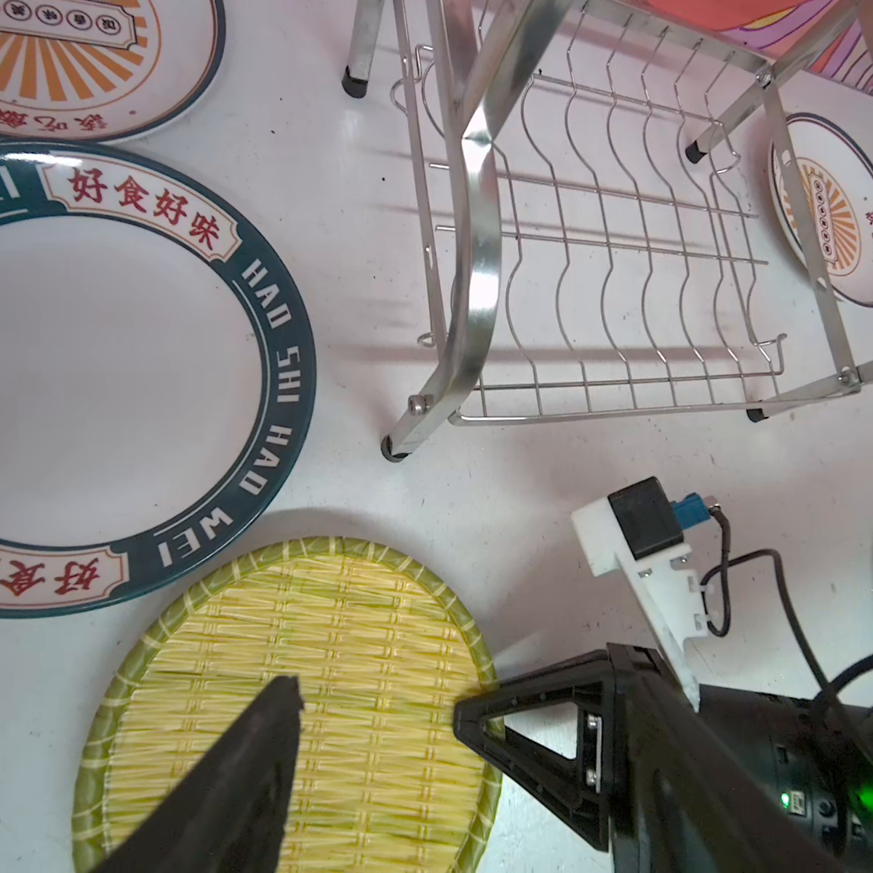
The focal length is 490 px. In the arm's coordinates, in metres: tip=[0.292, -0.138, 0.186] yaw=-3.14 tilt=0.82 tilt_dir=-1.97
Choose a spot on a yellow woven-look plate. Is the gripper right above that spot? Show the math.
Yellow woven-look plate: pixel (327, 610)
Spot straight below the gripper: (329, 631)
Gap right in the image ≈ -0.002 m
Gap up in the image ≈ 0.009 m
Image right, in the arm's axes = (cos(yaw), sin(yaw)) = (cos(-3.14), sin(-3.14)) = (-1.000, -0.002)
Image up, in the arm's axes = (-sin(yaw), cos(yaw)) = (0.002, -1.000)
Move = gap right × image right + gap up × image up = -0.002 × (-1.000, -0.002) + 0.009 × (0.002, -1.000) = (0.002, -0.009) m
Target = tip + move = (0.292, -0.138) + (0.002, -0.009) = (0.294, -0.147) m
Distance to move = √(0.002² + (-0.009)²) = 0.009 m
Lined up (within 0.02 m)? 0.009 < 0.02, so yes
